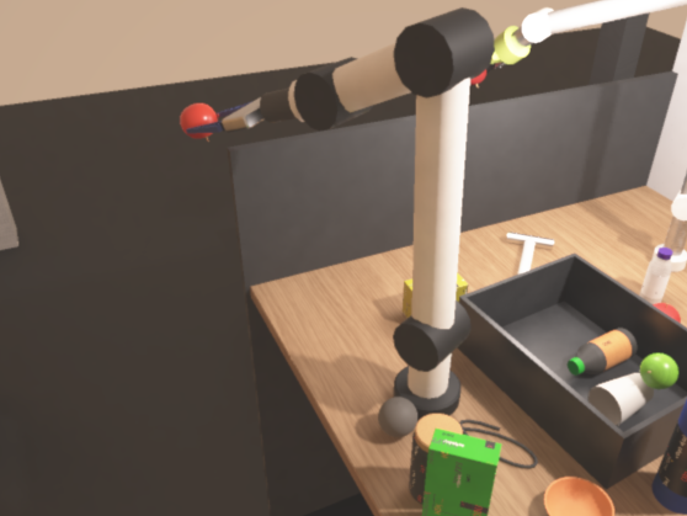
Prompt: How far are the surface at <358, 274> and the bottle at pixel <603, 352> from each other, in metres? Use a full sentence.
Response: The 3D distance between the surface at <358, 274> and the bottle at pixel <603, 352> comes to 0.56 m.

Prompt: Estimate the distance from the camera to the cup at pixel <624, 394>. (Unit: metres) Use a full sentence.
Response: The image puts the cup at pixel <624, 394> at a depth of 1.10 m.

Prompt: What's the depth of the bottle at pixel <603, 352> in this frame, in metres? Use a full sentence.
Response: In this image, the depth of the bottle at pixel <603, 352> is roughly 1.21 m.

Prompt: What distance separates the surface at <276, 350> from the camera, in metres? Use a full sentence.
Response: The image puts the surface at <276, 350> at a depth of 1.62 m.

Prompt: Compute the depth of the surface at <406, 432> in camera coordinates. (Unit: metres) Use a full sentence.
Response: The image puts the surface at <406, 432> at a depth of 1.10 m.

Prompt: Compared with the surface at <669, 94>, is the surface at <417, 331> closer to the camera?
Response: Yes.

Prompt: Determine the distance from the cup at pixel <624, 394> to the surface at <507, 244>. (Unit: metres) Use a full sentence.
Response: Measured in 3D, the distance from the cup at pixel <624, 394> to the surface at <507, 244> is 0.59 m.

